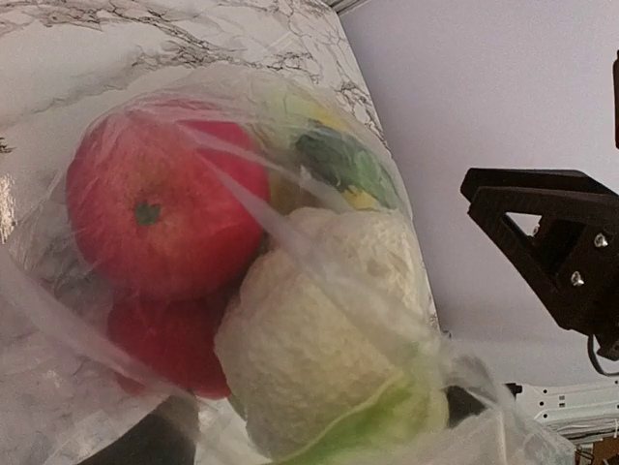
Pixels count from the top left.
What's the length of the vector from the spot at x=328, y=363 to the spot at x=459, y=241?
A: 815mm B: 542mm
Answer: B
Is the spot at x=499, y=120 nearer the camera than the spot at x=297, y=85, or is it the reverse?
A: the spot at x=499, y=120 B: the spot at x=297, y=85
Answer: B
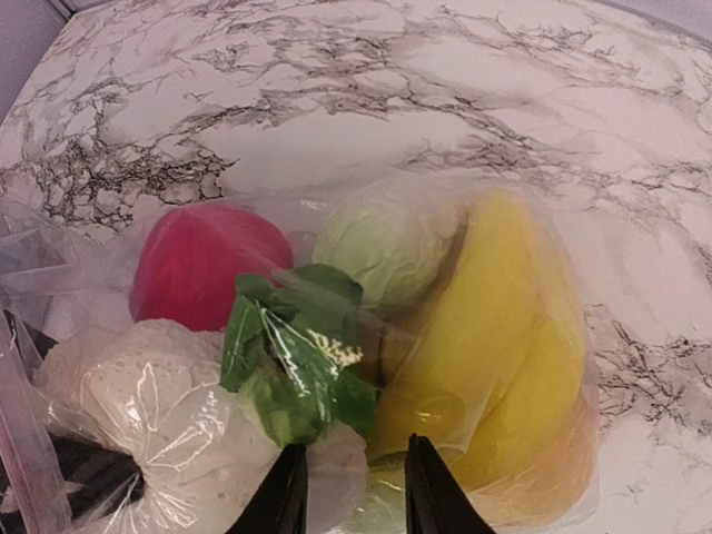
What's the length of the vector from the spot at x=259, y=72 to the spot at x=155, y=77?
A: 134mm B: 267mm C: 189mm D: 378mm
Answer: A
Is the spot at x=184, y=175 nearer the camera than the spot at x=599, y=442, or is it the reverse?
A: the spot at x=184, y=175 B: the spot at x=599, y=442
Answer: B
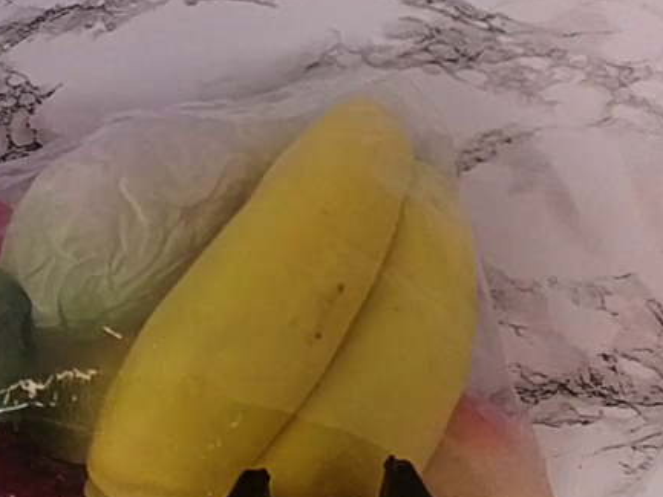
What's the length of the vector from the spot at x=268, y=410 to the spot at x=576, y=110?
A: 95mm B: 180mm C: 50mm D: 26mm
Answer: B
Is the spot at x=574, y=456 nearer the camera than the spot at x=355, y=55, or is it the reverse?
A: the spot at x=574, y=456 B: the spot at x=355, y=55
Answer: A
